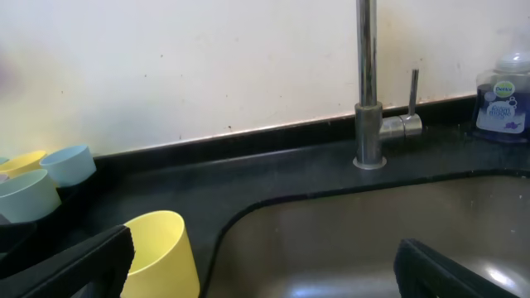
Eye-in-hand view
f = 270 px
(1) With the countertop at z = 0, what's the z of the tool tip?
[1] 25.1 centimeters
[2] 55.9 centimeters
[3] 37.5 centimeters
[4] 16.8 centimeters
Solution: 4
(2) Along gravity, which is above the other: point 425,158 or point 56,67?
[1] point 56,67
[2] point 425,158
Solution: 1
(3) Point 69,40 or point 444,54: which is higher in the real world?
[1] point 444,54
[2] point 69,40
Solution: 2
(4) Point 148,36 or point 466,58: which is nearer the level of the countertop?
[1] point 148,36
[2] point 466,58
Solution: 2
